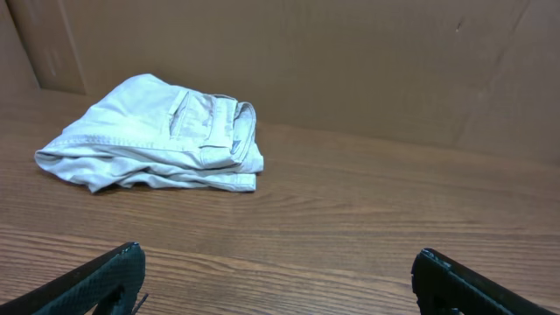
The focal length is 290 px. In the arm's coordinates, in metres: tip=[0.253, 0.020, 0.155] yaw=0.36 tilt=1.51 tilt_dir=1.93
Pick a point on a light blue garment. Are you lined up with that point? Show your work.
Light blue garment: at (181, 150)
Where the gripper would land if lowered vertically: below the image
Offset right in the image ≈ -0.119 m
Offset up in the image ≈ 0.272 m
Image right, in the arm's axes = (cos(yaw), sin(yaw)) = (cos(0.36), sin(0.36)) = (0.936, 0.352)
Image up, in the arm's axes = (-sin(yaw), cos(yaw)) = (-0.352, 0.936)
Move = offset right × image right + offset up × image up = -0.119 × (0.936, 0.352) + 0.272 × (-0.352, 0.936) = (-0.207, 0.213) m
New position = tip + move = (0.253, 0.020) + (-0.207, 0.213) = (0.046, 0.233) m
Length of the move = √((-0.207)² + 0.213²) = 0.297 m
Lined up (within 0.02 m)? 0.297 ≥ 0.02, so no
